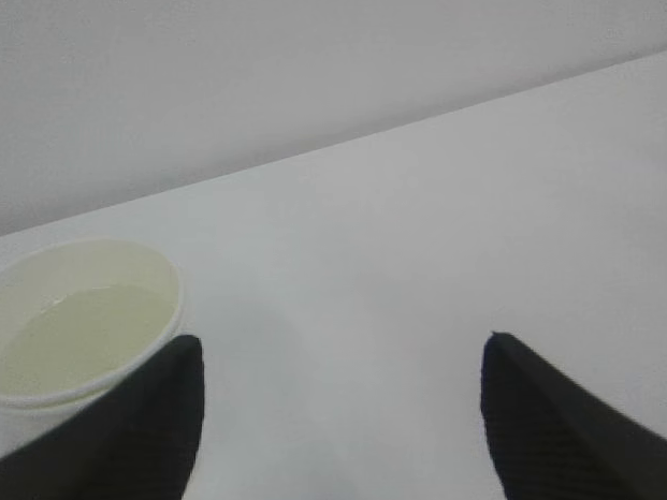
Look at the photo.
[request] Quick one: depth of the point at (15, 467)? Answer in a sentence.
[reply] In this image, the depth of the point at (15, 467) is roughly 0.072 meters.
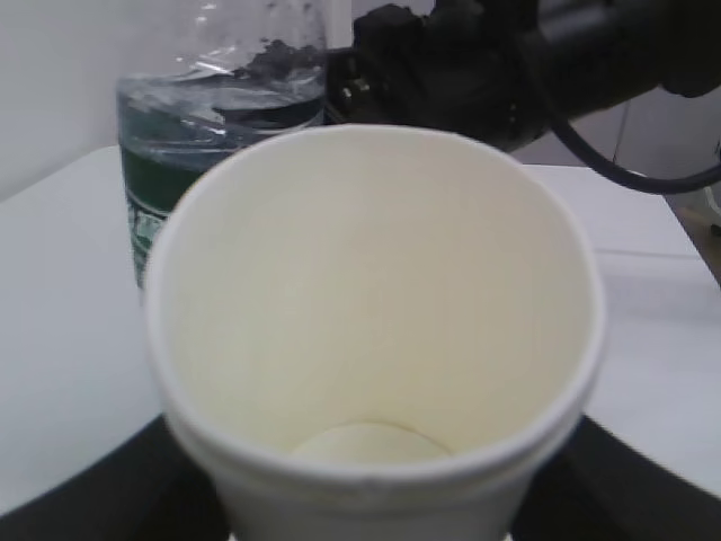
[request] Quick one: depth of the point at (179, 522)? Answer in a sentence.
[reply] In this image, the depth of the point at (179, 522) is roughly 0.074 meters.
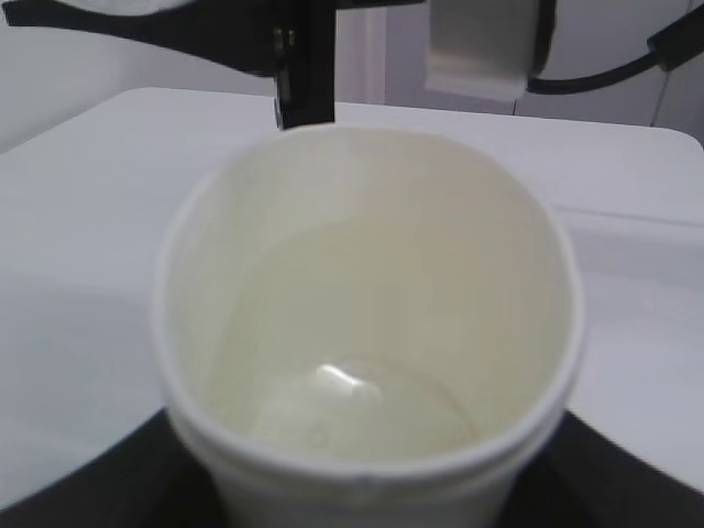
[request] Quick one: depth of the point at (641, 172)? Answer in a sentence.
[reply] In this image, the depth of the point at (641, 172) is roughly 0.428 meters.
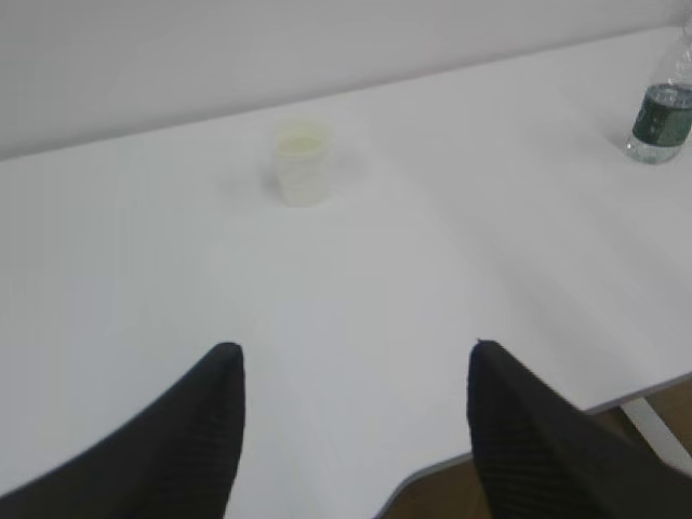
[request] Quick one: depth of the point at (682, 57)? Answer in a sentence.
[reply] In this image, the depth of the point at (682, 57) is roughly 0.581 meters.
